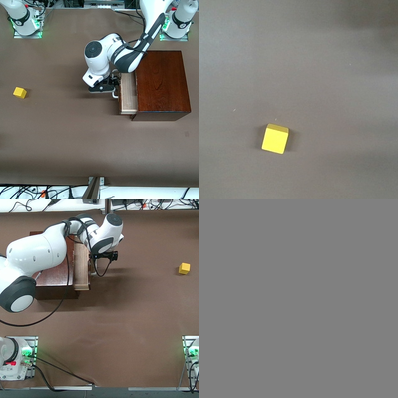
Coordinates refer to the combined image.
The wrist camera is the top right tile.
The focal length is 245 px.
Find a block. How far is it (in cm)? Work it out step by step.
Position in the image: (274, 139)
Opposite edges: (272, 152), (278, 125)
Size in pixels = sqrt((278 - 272)^2 + (152 - 125)^2) = 28 px
True size ≈ 6.3 cm
Depth = focal length * true size / size in pixels = 245 * 6.3 / 28 = 55.1 cm
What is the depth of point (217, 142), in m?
0.587
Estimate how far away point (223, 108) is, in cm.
57.2
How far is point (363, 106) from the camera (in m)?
0.566
